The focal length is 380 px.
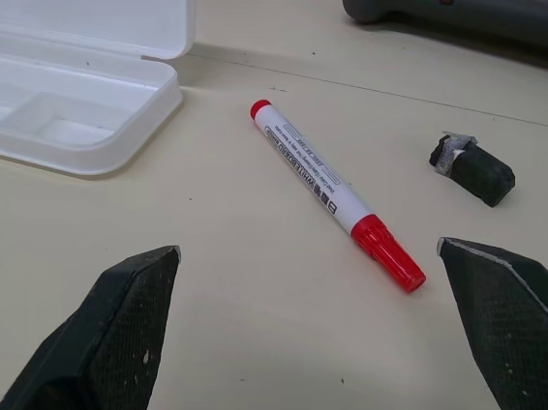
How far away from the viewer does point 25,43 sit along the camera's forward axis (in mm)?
250

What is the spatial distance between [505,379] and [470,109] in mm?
223

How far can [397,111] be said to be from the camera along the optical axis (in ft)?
0.801

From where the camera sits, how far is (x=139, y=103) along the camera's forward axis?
23.1 cm

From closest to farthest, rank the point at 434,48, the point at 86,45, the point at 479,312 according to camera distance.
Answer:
the point at 479,312 < the point at 86,45 < the point at 434,48

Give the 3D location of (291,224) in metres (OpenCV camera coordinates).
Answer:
(0.008, 0.009, 0.172)

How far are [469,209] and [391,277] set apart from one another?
2.50 inches

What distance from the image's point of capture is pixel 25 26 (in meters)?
0.248

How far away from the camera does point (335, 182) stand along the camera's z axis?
0.175 metres

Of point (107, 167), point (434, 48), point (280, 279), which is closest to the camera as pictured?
point (280, 279)

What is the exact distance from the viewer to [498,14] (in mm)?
278

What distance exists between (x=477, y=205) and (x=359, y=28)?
0.220 m

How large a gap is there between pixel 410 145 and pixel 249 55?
142 millimetres

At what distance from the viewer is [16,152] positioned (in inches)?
7.21

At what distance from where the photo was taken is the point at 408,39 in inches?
12.88

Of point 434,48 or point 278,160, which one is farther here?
point 434,48

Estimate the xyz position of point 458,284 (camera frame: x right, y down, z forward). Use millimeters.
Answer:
(45, 19, 92)

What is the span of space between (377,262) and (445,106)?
0.488 ft

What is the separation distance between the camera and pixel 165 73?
234 millimetres

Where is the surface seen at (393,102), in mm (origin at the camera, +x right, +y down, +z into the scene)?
(79, -68, 253)

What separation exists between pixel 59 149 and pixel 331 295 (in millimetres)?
137

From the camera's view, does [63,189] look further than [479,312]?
Yes
